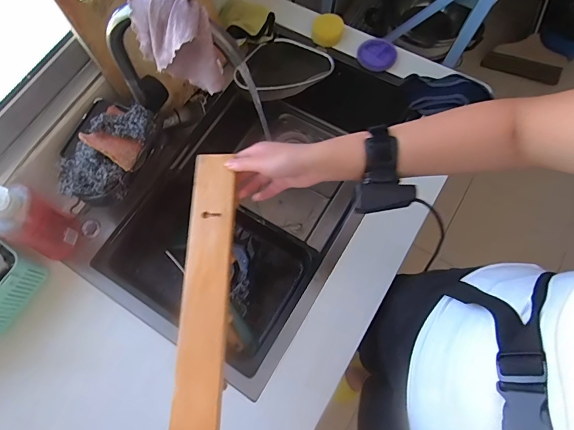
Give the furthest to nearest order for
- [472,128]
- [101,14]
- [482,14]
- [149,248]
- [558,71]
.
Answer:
[558,71] → [482,14] → [149,248] → [101,14] → [472,128]

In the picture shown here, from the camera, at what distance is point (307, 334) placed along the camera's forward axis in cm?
59.6

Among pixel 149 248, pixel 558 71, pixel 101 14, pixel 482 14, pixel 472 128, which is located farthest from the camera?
pixel 558 71

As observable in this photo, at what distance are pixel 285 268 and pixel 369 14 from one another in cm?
90.6

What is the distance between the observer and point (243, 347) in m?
0.676

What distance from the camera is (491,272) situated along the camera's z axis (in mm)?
486

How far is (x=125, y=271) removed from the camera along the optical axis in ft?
2.252

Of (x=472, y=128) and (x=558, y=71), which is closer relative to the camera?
(x=472, y=128)

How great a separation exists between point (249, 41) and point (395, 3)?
618 millimetres

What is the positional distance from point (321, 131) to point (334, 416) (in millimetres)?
899

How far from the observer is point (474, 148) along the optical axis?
41.4 centimetres

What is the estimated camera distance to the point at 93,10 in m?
0.515

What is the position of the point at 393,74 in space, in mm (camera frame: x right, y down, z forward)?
(215, -289, 797)

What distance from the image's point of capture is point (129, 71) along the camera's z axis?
54.7 centimetres

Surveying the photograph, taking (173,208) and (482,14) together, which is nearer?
(173,208)

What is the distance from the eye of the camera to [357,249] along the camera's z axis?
0.582 metres

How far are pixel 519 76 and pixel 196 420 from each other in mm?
1886

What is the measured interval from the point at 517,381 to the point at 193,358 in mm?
319

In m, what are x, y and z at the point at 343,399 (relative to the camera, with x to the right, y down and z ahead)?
(0.176, 0.591, 1.224)

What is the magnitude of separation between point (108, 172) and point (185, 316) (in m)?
0.256

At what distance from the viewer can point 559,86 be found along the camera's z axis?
1751 mm

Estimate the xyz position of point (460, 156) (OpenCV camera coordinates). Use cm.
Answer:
(18.6, -6.4, 42.7)

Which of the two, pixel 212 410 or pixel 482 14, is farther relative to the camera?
pixel 482 14
